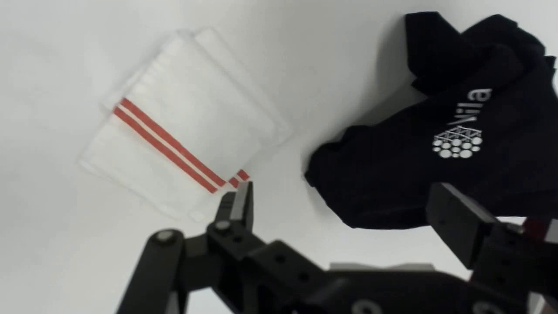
Guess how far the spot at pixel (x=365, y=156) is from the lens. [metres] Roughly is fine. Answer in JSON.
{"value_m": 0.35}
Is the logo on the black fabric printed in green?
No, the logo on the black fabric is white.
The shirt at (x=392, y=175): more than 0.6 metres from the lens or not? Answer in JSON.
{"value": false}
what is distance of the spot at pixel (x=366, y=164) to the camera
[metres] Roughly is fine. Answer in JSON.
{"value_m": 0.35}
Does the spot at pixel (x=220, y=161) sit beyond the 0.16 metres mark from the camera? Answer in JSON.
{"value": true}
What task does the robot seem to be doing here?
Handling or folding cloth items
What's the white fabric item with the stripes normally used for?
It looks like a kitchen towel or napkin, normally used for drying or wiping things.
